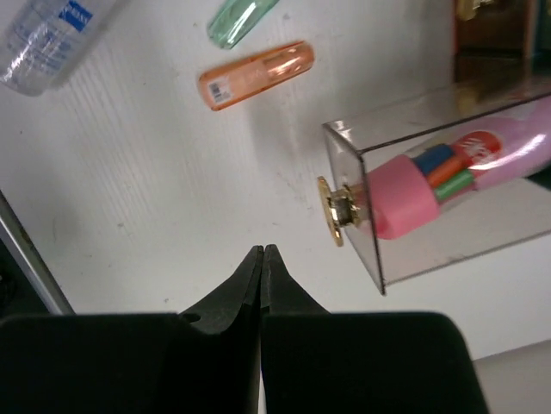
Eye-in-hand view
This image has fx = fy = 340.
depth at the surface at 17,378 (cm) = 3.0
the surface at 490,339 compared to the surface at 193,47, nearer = surface at 193,47
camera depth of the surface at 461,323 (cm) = 41.6
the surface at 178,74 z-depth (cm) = 24.3
